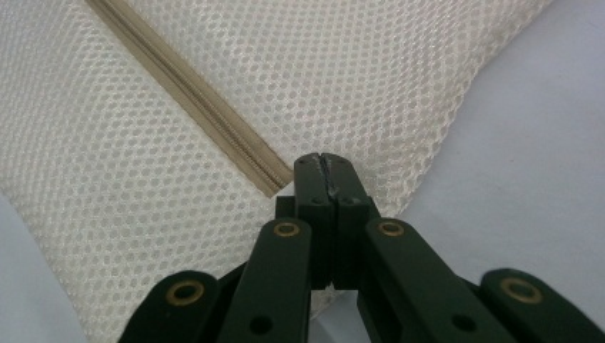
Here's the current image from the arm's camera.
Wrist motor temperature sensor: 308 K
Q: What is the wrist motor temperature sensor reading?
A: 308 K
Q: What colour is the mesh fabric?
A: The mesh fabric is off-white.
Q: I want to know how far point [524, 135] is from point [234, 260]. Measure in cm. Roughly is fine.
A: 11 centimetres.
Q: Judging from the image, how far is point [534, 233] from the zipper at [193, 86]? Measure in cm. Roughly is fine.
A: 14 centimetres.
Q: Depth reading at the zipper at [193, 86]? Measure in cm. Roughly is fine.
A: 13 centimetres.
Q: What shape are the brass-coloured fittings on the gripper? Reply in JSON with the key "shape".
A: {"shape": "ring"}
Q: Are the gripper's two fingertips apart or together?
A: The gripper's two fingertips are together.
